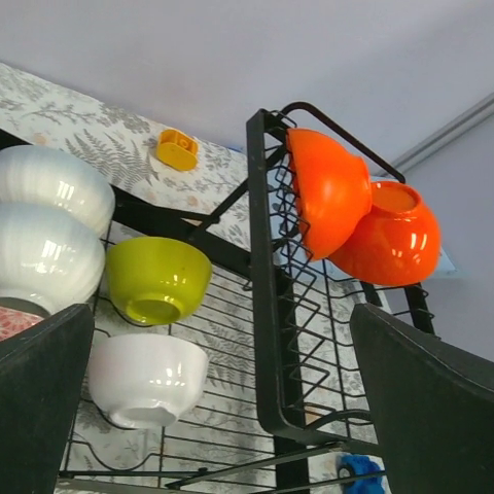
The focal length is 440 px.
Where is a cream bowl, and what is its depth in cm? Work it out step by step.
Pixel: (30, 252)
Endpoints: (22, 299), (40, 204)
Size in pixels = √((40 - 22)² + (299 - 204)²) = 97 px
Actual size ≈ 7.4 cm
Depth = focal length × actual size / size in pixels = 440 × 7.4 / 97 = 33.6 cm
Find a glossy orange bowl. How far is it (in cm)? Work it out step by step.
Pixel: (387, 254)
Endpoints: (370, 282), (420, 197)
Size in pixels = √((420 - 370)² + (282 - 197)²) = 99 px
Actual size ≈ 8.7 cm
Depth = focal length × actual size / size in pixels = 440 × 8.7 / 99 = 38.7 cm
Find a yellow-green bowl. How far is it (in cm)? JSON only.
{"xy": [160, 270], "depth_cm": 41.8}
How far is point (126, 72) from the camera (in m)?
0.61
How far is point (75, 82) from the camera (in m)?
0.61
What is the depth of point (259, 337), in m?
0.26
